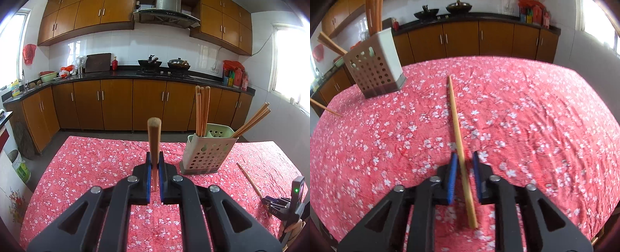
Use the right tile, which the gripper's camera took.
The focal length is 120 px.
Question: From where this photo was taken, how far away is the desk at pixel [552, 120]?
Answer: 154 mm from the camera.

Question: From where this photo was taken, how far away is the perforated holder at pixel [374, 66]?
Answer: 170 mm from the camera.

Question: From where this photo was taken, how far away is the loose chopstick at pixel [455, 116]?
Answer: 164 mm from the camera.

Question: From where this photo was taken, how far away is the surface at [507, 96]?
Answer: 194 mm from the camera.

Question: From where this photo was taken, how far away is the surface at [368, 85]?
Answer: 203 mm from the camera.

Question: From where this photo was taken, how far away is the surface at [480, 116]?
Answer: 166 mm from the camera.

